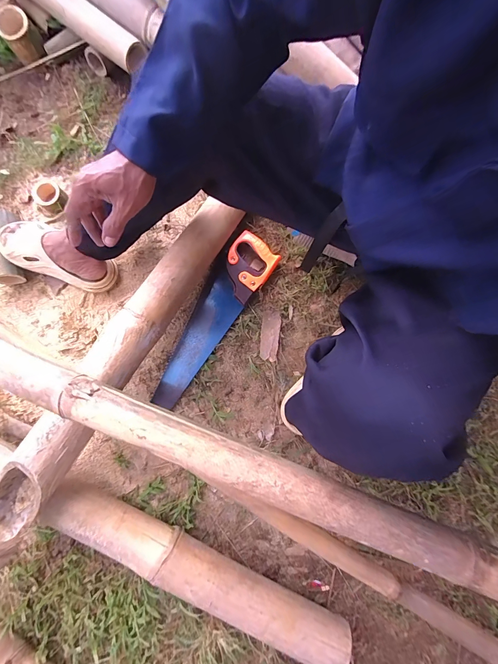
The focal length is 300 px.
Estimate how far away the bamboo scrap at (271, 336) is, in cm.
69.9
